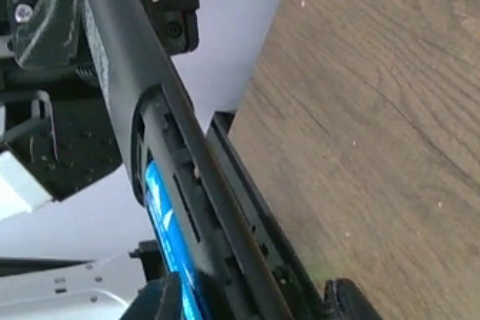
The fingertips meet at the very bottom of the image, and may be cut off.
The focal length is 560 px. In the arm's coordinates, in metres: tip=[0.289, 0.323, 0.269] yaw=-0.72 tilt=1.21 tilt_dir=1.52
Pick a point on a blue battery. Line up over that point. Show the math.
Blue battery: at (176, 253)
Spot straight below the gripper: (276, 312)
Gap right in the picture: about -0.015 m
Gap up in the picture: about 0.011 m
Picture right, in the arm's axes = (cos(yaw), sin(yaw)) = (cos(-0.72), sin(-0.72)) = (0.752, -0.659)
Picture up, in the arm's axes = (-sin(yaw), cos(yaw)) = (0.659, 0.752)
Move = gap right * picture right + gap up * picture up = -0.015 * (0.752, -0.659) + 0.011 * (0.659, 0.752) = (-0.004, 0.018) m
Goal = tip + move = (0.289, 0.323) + (-0.004, 0.018) = (0.285, 0.341) m
Length of the move = sqrt((-0.004)^2 + 0.018^2) = 0.018 m
Already lined up (within 0.02 m)? 0.018 < 0.02, so yes
